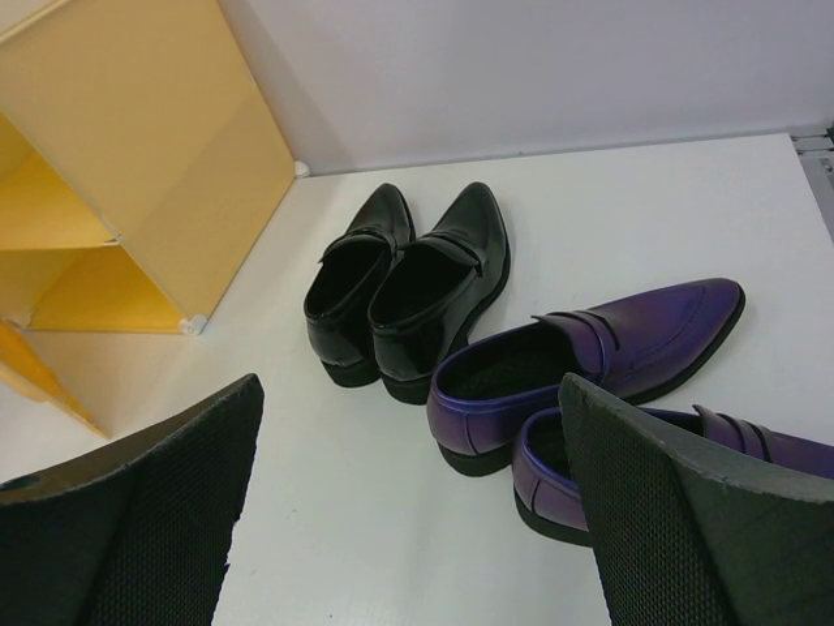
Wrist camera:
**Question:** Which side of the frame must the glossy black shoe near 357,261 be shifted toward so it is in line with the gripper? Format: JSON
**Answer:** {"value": "right"}

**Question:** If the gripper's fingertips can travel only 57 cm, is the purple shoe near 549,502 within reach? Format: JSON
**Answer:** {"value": true}

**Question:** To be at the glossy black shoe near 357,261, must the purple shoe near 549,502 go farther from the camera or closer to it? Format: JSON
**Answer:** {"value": "farther"}

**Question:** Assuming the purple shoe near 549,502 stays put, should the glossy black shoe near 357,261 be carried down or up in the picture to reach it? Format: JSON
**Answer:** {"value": "down"}

